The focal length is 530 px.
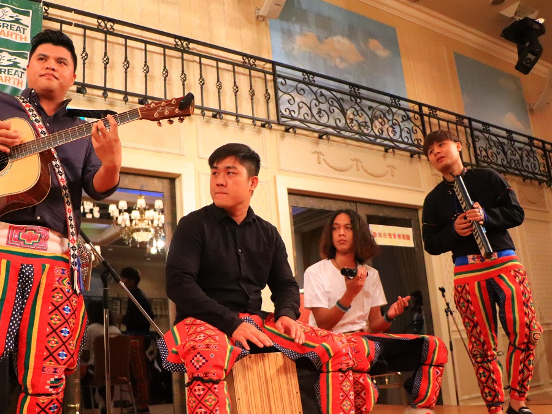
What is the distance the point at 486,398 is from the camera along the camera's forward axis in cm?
259

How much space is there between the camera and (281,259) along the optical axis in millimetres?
2129

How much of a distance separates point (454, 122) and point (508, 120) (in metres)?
1.37

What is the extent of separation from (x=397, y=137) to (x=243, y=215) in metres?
4.26

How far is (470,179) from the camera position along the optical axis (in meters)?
2.91

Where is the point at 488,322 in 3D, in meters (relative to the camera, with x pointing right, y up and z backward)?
(1.02, -0.56, -2.62)

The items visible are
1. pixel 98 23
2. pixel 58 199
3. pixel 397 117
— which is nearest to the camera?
pixel 58 199

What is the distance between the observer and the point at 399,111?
6221mm

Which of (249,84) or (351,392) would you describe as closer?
(351,392)

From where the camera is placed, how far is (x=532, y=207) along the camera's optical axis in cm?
708

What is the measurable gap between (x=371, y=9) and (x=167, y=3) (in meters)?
2.79

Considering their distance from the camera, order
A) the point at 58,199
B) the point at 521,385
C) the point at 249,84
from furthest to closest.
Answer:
1. the point at 249,84
2. the point at 521,385
3. the point at 58,199

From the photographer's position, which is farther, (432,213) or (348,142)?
(348,142)

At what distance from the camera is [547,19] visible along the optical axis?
7472 mm

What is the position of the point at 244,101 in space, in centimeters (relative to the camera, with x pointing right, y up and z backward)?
(-29, 97, -491)

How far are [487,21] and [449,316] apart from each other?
4.21m

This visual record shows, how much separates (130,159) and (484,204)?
2.48m

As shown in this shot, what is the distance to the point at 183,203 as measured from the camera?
4180 mm

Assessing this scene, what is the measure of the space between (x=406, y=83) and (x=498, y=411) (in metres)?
4.68

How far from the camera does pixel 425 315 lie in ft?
18.4

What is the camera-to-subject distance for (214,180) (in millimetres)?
2051

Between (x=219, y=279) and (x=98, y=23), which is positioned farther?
(x=98, y=23)

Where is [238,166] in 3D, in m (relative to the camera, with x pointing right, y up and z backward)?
(-0.14, 0.15, -2.04)
